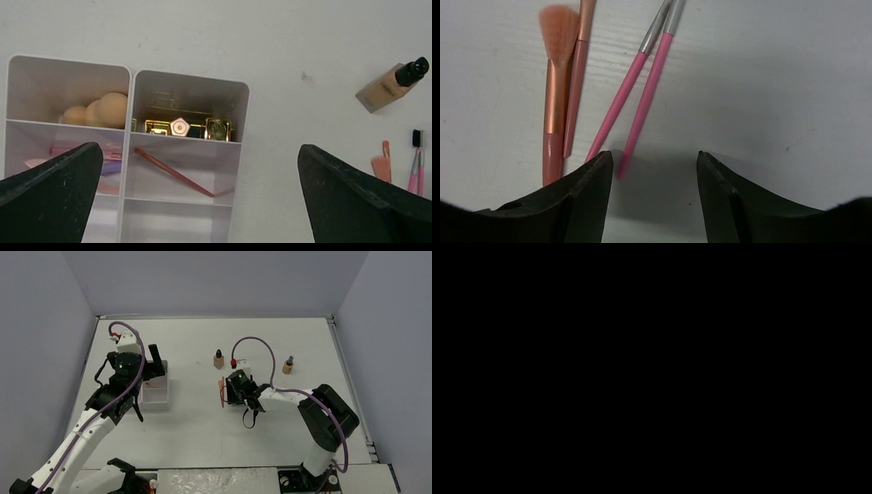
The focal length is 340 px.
Q: fingers to the white organizer seen at (189, 80) how far
In centimeters, please. Digits only.
A: 14
Q: Estimate the distance between the fingertips and the thin red stick seen at (172, 171). In centimeters, please. Digits only.
A: 21
